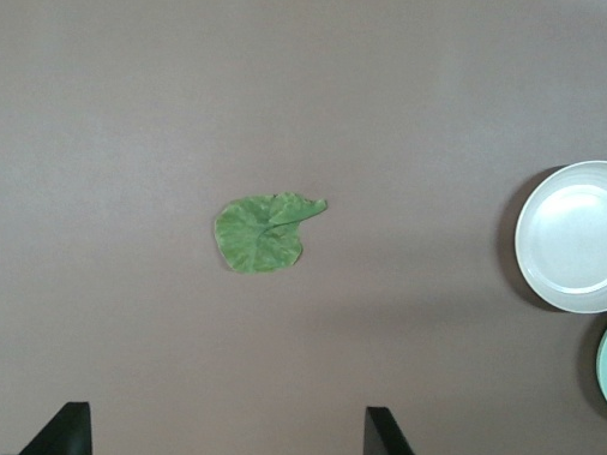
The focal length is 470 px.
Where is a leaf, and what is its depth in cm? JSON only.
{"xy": [256, 229], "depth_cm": 62.3}
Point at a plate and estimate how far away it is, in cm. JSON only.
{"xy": [578, 221], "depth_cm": 60.9}
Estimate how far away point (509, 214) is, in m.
0.620
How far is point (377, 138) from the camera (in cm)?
61.3
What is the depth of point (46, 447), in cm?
12.4
